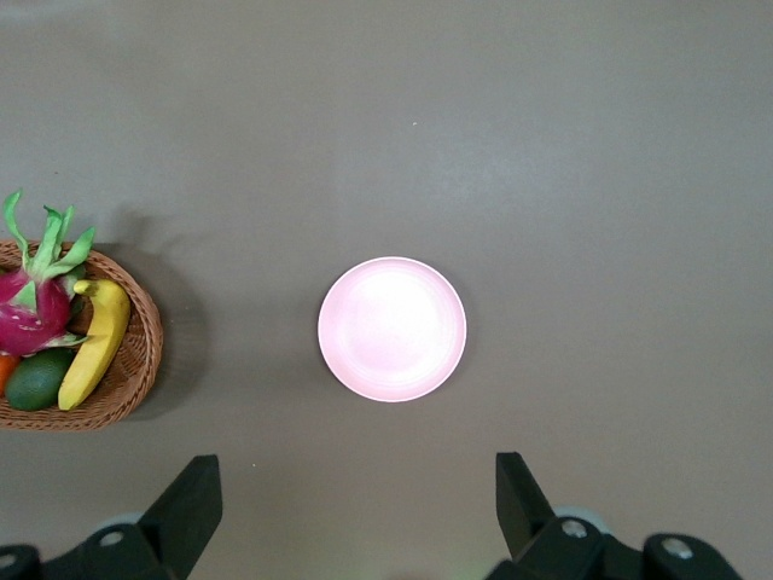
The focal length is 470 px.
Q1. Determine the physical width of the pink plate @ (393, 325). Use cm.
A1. 19.5 cm

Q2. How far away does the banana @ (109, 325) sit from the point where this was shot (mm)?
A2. 593 mm

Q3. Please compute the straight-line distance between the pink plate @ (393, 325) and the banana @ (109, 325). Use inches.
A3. 14.4 in

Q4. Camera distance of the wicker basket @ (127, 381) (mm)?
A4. 642 mm

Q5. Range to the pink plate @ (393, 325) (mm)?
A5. 631 mm

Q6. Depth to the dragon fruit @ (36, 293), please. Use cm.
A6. 54.0 cm

